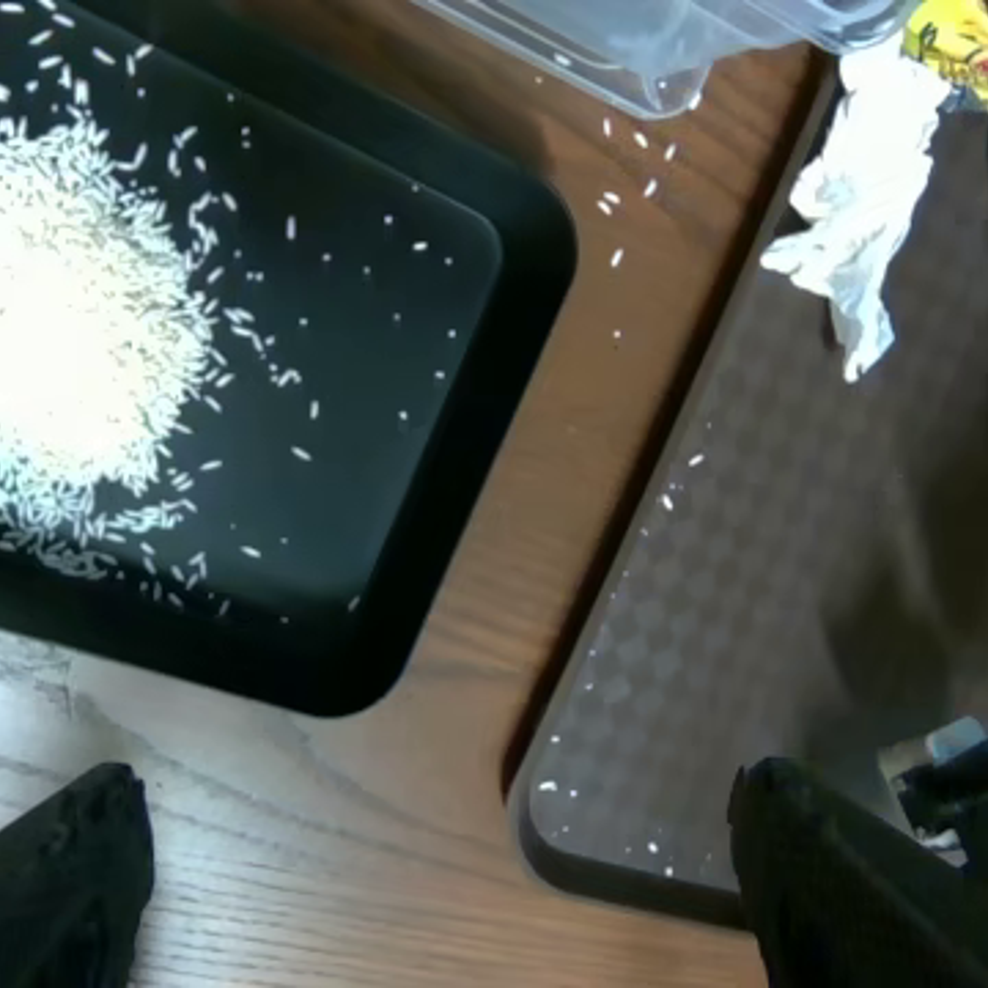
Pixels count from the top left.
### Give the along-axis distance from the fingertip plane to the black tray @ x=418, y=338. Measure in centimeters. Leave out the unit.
23.3

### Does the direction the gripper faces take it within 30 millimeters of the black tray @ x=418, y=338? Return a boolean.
True

